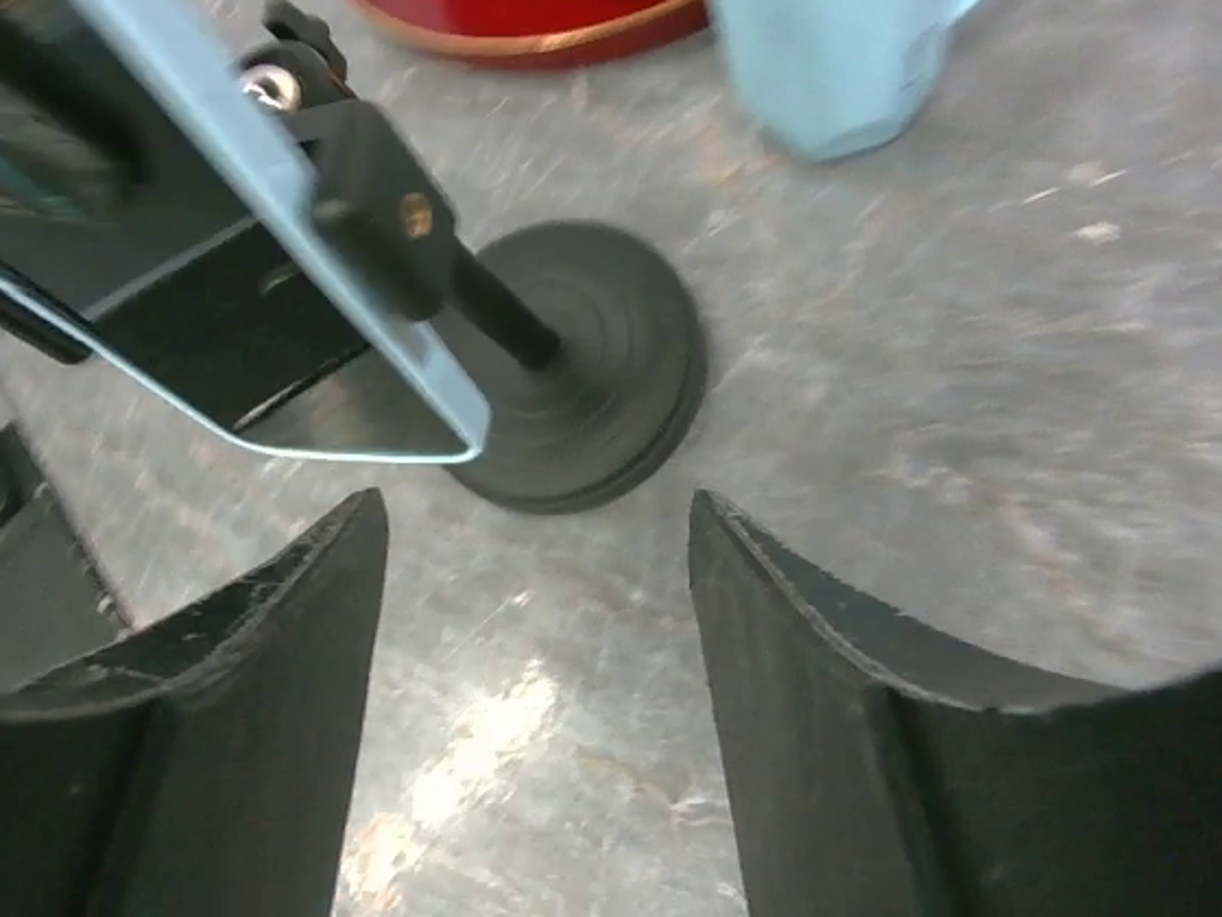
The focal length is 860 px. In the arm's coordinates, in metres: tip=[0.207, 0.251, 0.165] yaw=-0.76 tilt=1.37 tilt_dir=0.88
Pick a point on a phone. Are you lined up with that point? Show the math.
Phone: at (57, 125)
Spot straight below the gripper: (681, 665)
Offset right in the picture ≈ -0.042 m
Offset up in the picture ≈ 0.031 m
Picture right, in the arm's axes = (cos(yaw), sin(yaw)) = (cos(-0.76), sin(-0.76)) = (0.725, -0.689)
Picture up, in the arm's axes = (-sin(yaw), cos(yaw)) = (0.689, 0.725)
Move = offset right · picture right + offset up · picture up = -0.042 · (0.725, -0.689) + 0.031 · (0.689, 0.725) = (-0.009, 0.051) m
New position = tip + move = (0.207, 0.251) + (-0.009, 0.051) = (0.198, 0.302) m
Distance to move = √((-0.009)² + 0.051²) = 0.052 m
Lined up (within 0.02 m)? 0.052 ≥ 0.02, so no
